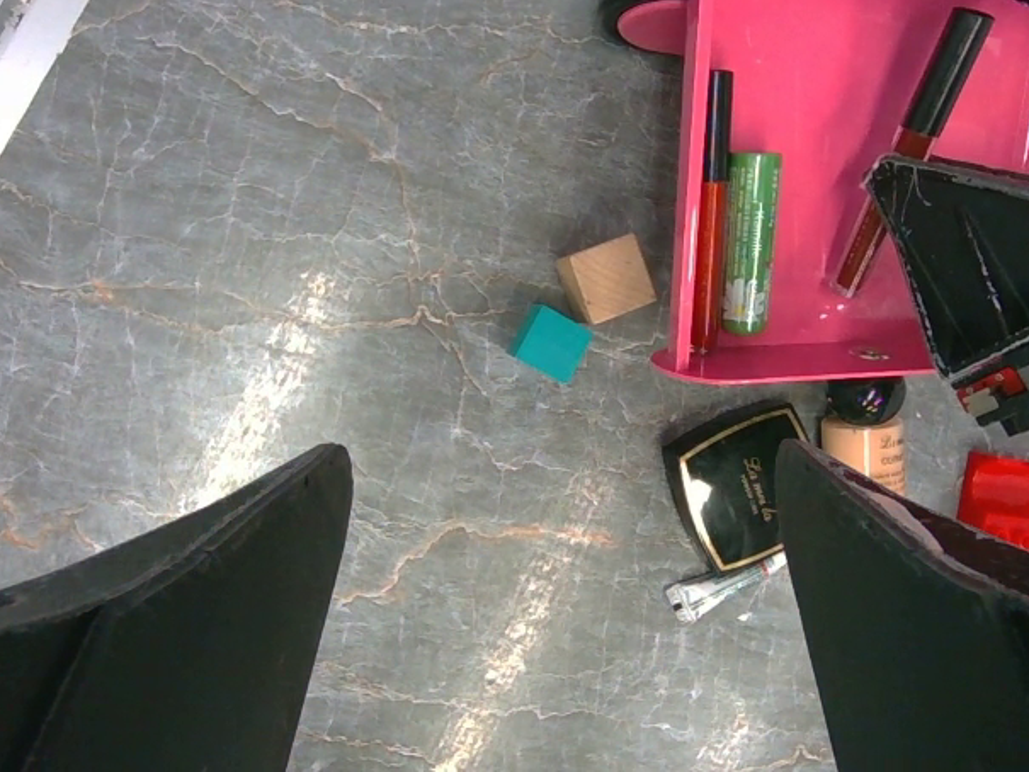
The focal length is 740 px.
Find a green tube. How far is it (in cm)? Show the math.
Position in the image: (756, 169)
Opposite edges: (745, 334), (756, 153)
Size in pixels = sqrt((756 - 745)^2 + (334 - 153)^2) = 181 px
Real size ≈ 6.7 cm
Distance from the camera = focal length * real size / size in pixels = 740 * 6.7 / 181 = 27.4 cm
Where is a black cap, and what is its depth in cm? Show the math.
Position in the image: (720, 79)
Opposite edges: (715, 181), (720, 71)
Size in pixels = sqrt((720 - 715)^2 + (181 - 71)^2) = 110 px
Real size ≈ 3.8 cm
Distance from the camera = focal length * real size / size in pixels = 740 * 3.8 / 110 = 25.6 cm
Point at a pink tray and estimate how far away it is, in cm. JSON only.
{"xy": [820, 28], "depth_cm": 27.0}
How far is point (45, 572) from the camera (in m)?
0.287
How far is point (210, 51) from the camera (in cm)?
28.9
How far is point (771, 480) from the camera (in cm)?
33.9
